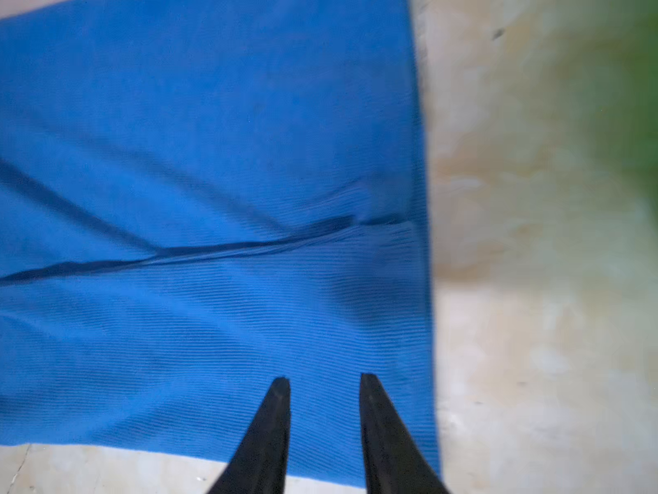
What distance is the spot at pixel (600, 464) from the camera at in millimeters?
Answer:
141 millimeters
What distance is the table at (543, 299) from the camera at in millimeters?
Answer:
139 millimeters
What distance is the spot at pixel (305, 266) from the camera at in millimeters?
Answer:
151 millimeters
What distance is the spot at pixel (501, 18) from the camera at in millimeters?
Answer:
132 millimeters
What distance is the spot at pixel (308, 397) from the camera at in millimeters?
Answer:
156 millimeters
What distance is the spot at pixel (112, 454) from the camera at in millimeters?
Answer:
183 millimeters
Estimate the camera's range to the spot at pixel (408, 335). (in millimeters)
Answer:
148 millimeters
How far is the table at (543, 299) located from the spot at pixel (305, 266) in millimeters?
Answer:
120 millimeters
